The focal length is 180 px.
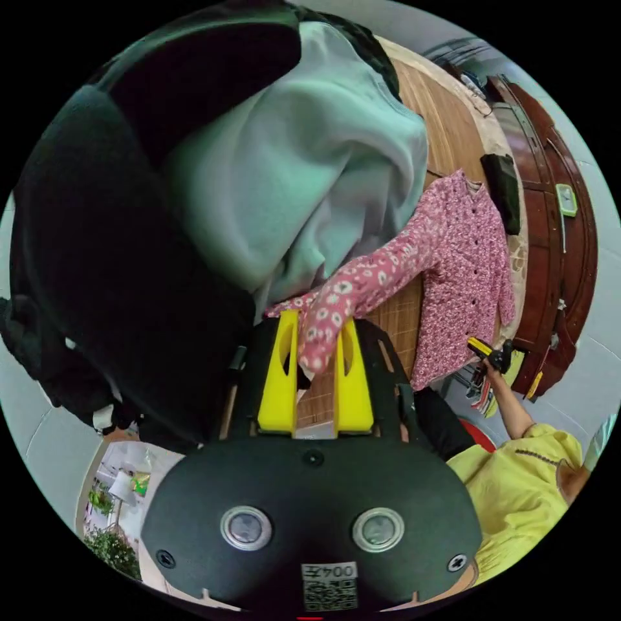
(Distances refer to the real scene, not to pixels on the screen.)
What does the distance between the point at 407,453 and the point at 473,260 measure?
2.360ft

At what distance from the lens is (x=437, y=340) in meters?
0.50

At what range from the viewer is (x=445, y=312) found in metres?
0.49

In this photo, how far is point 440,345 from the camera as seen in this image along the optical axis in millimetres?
517

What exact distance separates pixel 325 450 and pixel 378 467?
0.02 m

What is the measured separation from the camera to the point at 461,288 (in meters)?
0.47

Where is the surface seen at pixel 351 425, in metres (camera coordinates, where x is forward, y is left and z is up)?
(0.062, -0.015, -0.042)

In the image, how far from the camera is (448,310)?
488mm

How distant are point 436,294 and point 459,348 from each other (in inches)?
12.24

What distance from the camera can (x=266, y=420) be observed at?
0.203 ft

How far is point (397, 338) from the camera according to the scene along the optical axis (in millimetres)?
492

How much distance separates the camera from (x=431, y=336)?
0.49 m

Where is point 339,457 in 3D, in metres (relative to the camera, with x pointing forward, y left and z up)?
(0.046, -0.008, -0.043)

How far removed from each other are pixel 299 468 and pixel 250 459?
0.60 inches

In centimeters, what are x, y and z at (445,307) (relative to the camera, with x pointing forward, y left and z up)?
(48.1, -41.1, 2.7)

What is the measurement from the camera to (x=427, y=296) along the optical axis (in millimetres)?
460
